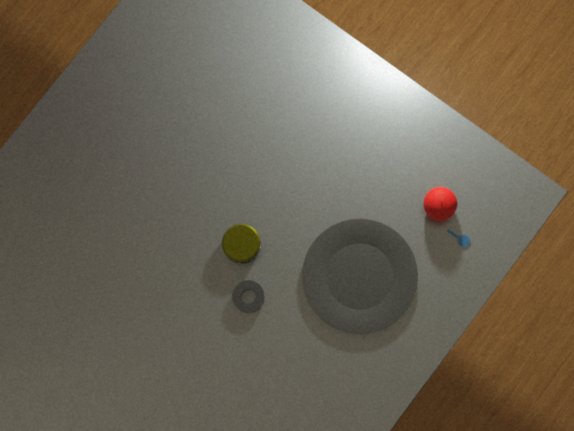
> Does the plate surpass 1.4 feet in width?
No
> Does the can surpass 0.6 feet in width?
No
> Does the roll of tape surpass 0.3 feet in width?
No
